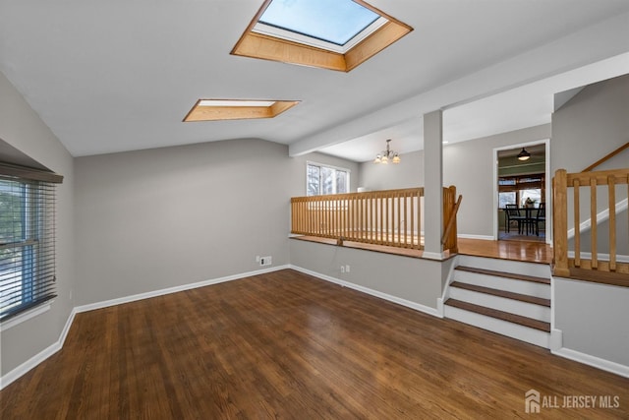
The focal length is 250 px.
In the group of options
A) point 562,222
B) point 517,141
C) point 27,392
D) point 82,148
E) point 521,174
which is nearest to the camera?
point 27,392

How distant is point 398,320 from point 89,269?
4304 millimetres

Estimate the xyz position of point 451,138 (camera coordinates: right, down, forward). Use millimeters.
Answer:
(3110, -1628, 5637)

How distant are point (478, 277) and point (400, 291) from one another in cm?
99

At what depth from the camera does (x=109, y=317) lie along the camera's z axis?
10.8 feet

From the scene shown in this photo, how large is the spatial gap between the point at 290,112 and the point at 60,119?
2.56m

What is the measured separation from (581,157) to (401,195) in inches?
108

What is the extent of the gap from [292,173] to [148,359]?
440 cm

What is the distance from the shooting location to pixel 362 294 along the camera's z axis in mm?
3936

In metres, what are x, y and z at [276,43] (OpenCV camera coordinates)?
(-0.32, -1.42, 2.13)

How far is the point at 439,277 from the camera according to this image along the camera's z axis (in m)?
3.11

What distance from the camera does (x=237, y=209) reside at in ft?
16.4

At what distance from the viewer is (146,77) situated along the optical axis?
1929 mm

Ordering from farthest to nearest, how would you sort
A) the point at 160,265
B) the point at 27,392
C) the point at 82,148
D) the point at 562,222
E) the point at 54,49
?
the point at 160,265
the point at 82,148
the point at 562,222
the point at 27,392
the point at 54,49

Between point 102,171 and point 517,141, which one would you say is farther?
point 517,141

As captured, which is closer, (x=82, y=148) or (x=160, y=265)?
(x=82, y=148)

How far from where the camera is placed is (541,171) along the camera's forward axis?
8.07 meters

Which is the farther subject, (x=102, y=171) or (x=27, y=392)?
(x=102, y=171)

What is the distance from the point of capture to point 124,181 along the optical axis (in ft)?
12.5

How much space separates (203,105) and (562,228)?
14.0 feet

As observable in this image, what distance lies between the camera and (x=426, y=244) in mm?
3348

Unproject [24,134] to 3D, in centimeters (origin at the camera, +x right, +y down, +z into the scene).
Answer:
(-222, -58, 190)

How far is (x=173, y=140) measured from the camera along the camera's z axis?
388 centimetres
